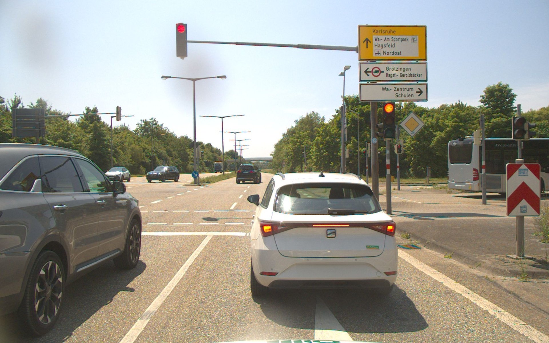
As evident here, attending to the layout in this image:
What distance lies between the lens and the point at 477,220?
478 inches

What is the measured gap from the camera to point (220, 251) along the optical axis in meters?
8.41

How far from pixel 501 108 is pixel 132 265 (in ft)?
191

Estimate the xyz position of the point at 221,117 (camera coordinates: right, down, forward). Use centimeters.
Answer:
(-875, -735, 6996)

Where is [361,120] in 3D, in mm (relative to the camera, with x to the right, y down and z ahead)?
(10799, -5984, 60370)

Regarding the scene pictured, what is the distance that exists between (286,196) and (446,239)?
17.2 feet

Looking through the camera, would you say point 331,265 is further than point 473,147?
No

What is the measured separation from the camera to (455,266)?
23.2ft

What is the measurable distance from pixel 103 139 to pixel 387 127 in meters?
66.8

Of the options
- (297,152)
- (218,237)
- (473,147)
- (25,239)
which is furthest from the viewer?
(297,152)

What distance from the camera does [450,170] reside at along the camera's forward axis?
77.3 feet

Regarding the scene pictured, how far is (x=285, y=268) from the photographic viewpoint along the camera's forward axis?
15.6ft

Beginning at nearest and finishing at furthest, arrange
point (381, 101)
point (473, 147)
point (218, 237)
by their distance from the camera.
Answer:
point (218, 237), point (381, 101), point (473, 147)

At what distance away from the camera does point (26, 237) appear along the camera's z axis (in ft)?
12.9

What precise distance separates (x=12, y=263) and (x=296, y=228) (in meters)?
2.56

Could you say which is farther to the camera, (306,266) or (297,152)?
(297,152)

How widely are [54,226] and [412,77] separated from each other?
15073 mm

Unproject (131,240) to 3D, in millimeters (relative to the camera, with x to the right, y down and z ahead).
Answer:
(-2209, 1027, 6938)

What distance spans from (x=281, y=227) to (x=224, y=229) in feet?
22.3

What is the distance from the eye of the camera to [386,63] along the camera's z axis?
16994mm

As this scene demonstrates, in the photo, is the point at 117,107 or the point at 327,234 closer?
the point at 327,234

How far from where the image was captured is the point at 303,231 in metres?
4.80

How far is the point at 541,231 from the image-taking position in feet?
32.1
